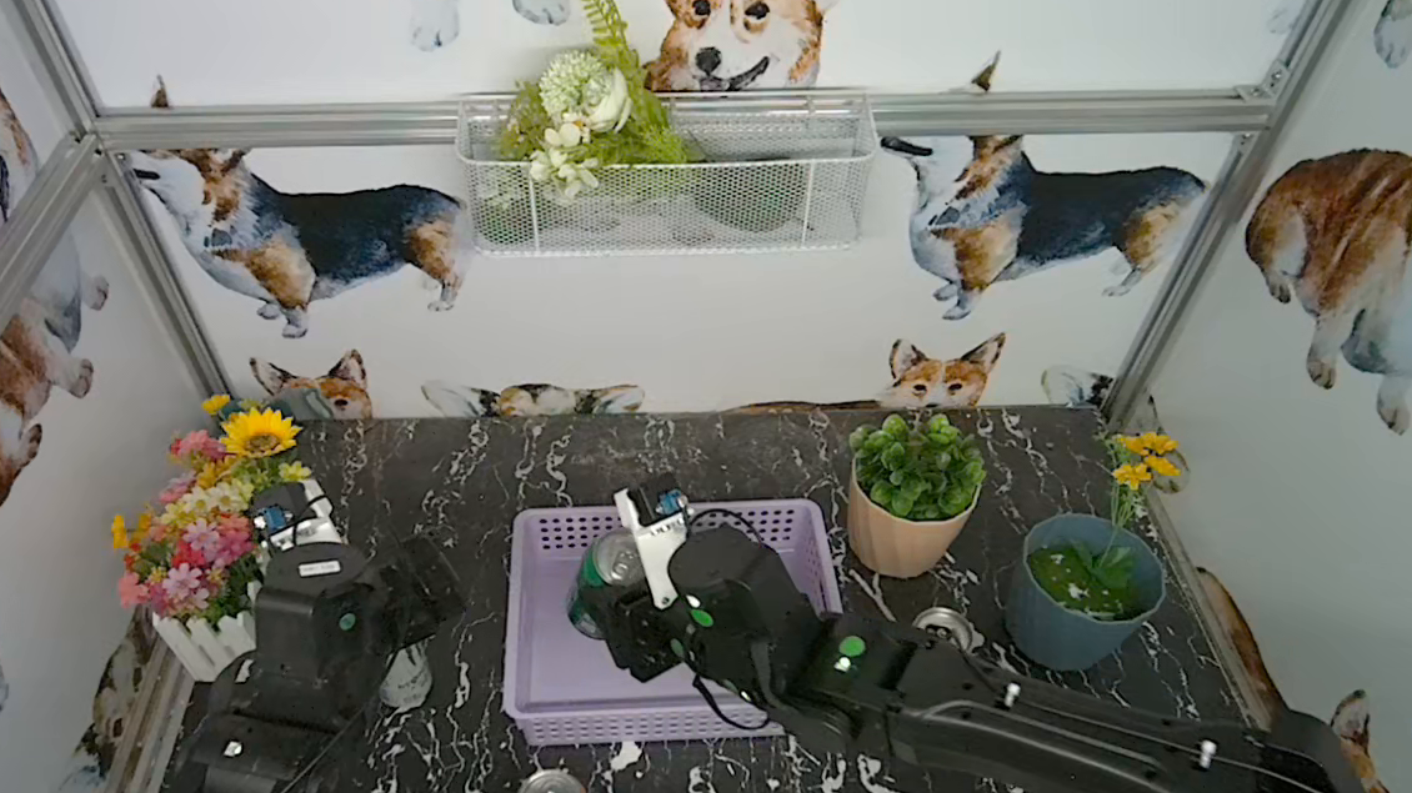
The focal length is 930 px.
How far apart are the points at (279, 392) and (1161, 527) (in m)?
1.152
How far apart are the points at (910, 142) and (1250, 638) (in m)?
0.667
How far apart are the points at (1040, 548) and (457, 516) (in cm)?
66.8
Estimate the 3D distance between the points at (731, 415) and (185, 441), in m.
0.664
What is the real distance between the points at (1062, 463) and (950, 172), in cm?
41.2
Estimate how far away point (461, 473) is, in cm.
118.6
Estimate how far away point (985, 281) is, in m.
1.137
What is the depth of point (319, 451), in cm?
121.6
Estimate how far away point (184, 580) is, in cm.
85.7
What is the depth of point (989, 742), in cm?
52.1
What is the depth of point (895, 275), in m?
1.123
